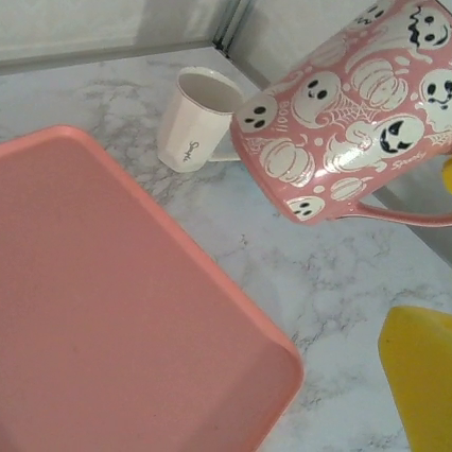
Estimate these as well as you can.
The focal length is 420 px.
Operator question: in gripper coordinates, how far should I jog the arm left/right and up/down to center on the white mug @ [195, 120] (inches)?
right by 0.9, down by 3.1
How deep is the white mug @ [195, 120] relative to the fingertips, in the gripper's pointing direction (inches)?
14.3
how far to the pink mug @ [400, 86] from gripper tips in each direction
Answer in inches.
right by 4.2, up by 0.9, forward by 5.0
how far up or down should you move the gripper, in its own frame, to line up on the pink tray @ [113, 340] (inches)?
down by 8.4
